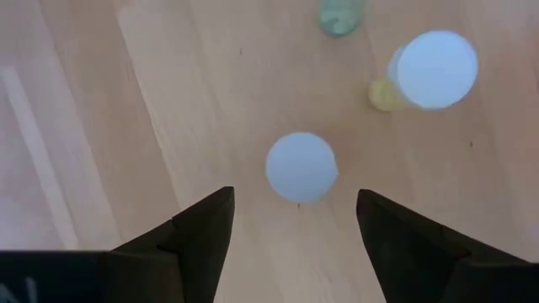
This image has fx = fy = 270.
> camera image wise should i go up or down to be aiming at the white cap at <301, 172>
Up.
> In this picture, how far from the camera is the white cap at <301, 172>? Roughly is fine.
~11 cm.
